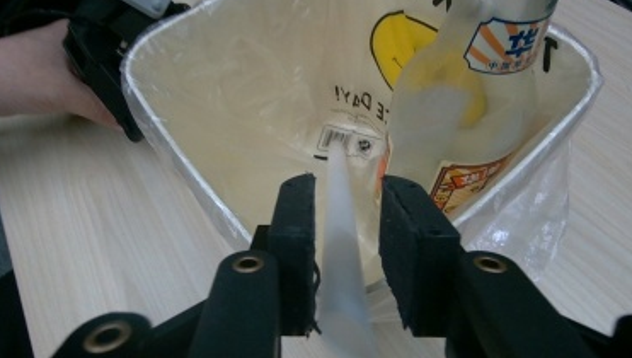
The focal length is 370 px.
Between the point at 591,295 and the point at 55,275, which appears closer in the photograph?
the point at 591,295

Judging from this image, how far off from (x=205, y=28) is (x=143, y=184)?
163 mm

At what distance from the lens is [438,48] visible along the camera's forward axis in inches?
5.69

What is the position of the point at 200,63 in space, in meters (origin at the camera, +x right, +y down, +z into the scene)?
(-0.061, -0.061, 0.196)

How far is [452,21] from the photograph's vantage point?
0.440 feet

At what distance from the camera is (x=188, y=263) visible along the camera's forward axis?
26.5cm

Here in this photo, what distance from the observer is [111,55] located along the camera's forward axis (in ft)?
0.835

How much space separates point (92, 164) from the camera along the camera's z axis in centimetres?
31.4

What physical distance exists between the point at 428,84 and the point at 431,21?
6.8 centimetres

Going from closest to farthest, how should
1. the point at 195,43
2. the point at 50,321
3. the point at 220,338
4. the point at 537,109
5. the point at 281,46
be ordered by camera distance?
the point at 220,338 < the point at 537,109 < the point at 195,43 < the point at 281,46 < the point at 50,321

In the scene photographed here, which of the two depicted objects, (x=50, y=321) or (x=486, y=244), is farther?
(x=50, y=321)

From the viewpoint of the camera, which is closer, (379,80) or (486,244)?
(486,244)

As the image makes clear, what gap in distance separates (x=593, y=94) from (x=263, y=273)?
145 millimetres

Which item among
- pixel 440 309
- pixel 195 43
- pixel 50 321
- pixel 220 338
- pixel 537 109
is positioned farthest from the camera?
pixel 50 321

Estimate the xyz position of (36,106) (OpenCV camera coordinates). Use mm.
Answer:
(-202, -52, 266)

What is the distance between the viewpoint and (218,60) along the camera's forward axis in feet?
0.667

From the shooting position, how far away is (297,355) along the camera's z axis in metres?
0.230

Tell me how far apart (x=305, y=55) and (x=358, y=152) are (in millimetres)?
89

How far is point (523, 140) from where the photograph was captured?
0.155 metres

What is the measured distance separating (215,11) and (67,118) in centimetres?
24.0

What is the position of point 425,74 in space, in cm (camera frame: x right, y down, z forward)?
(4.5, -4.3, 15.4)

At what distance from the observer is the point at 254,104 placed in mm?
242

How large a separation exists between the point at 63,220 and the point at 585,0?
0.541m
